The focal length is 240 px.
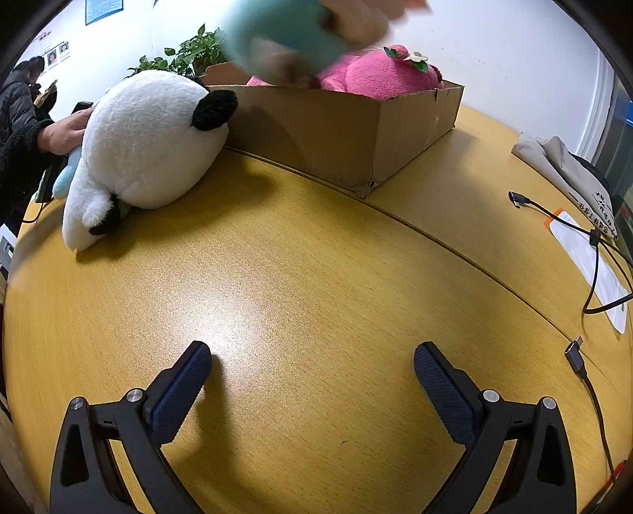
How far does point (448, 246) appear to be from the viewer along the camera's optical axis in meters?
0.148

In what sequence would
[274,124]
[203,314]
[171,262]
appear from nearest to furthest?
[203,314]
[171,262]
[274,124]

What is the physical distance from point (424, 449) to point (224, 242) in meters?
0.160

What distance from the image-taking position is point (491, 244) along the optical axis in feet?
0.495

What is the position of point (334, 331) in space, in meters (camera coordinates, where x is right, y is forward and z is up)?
(0.010, 0.114, -0.029)

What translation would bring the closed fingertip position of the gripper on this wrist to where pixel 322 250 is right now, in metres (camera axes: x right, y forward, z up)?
(0.004, 0.015, 0.049)

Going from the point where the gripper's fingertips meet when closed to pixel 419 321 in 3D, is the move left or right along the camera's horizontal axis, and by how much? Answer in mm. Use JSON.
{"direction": "right", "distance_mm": 54}

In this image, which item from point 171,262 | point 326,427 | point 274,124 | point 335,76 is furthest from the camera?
point 335,76

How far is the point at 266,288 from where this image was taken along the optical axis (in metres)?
0.128

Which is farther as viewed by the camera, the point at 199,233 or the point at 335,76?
the point at 335,76

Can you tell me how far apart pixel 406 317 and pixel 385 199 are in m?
0.098

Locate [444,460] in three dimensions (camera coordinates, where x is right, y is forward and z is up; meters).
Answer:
(0.059, 0.072, -0.085)

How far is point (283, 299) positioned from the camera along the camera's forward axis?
4.89 inches

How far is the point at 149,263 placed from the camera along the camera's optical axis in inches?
5.44

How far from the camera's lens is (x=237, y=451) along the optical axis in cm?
7.9

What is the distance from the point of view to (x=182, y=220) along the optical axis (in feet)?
0.535

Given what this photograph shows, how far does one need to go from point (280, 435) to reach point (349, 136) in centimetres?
16.9

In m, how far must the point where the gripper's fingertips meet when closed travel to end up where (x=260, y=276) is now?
0.045

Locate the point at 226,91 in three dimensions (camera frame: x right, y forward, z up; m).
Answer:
(-0.061, 0.130, 0.127)

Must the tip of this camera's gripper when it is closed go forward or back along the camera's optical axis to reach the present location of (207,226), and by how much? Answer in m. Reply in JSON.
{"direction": "forward", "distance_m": 0.028}

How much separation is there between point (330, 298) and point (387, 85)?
0.216 m

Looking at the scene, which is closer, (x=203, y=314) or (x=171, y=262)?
(x=203, y=314)

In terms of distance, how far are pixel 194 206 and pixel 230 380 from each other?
13.8cm

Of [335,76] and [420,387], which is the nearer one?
[420,387]

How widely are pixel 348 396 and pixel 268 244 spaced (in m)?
0.097

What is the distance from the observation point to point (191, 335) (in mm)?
110

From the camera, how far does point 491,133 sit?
1.194ft
